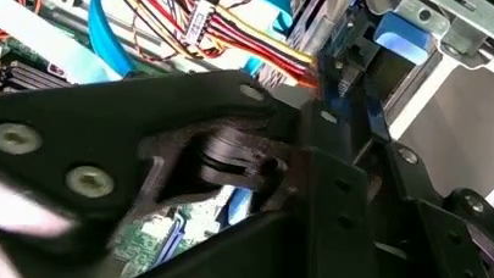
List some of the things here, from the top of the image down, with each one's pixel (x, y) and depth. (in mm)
1. blue plastic latch: [394, 33], 140 mm
2. green circuit board: [29, 55], 298 mm

